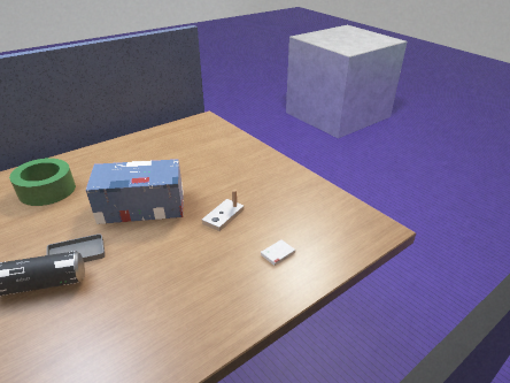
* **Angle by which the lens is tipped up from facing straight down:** 56 deg
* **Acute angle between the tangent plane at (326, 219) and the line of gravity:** 90 deg
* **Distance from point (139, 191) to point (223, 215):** 17 cm
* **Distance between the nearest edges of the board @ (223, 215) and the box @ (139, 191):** 5 cm
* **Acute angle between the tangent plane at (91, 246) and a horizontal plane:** 1 deg
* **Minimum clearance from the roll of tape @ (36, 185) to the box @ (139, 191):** 7 cm
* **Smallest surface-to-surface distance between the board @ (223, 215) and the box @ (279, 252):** 11 cm
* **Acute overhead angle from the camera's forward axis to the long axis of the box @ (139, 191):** 82 deg
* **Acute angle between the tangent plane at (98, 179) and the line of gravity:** 90 deg
